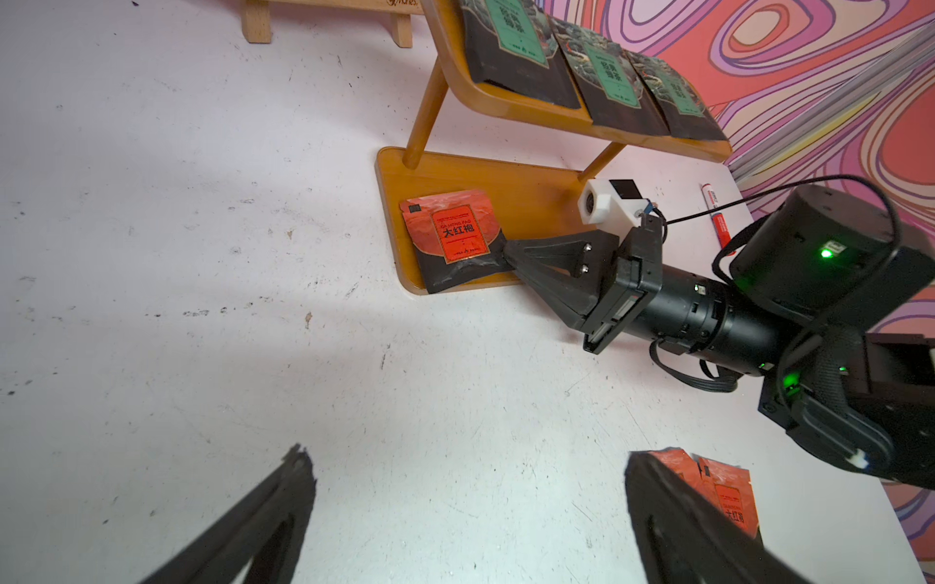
- Side of the orange bag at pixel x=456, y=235 with respect to the end effector: left or right? Answer in JSON.
- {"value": "left"}
- By how much should the gripper move forward to bring its tips level with the orange bag in mm? Answer in JSON.
- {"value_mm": 198}
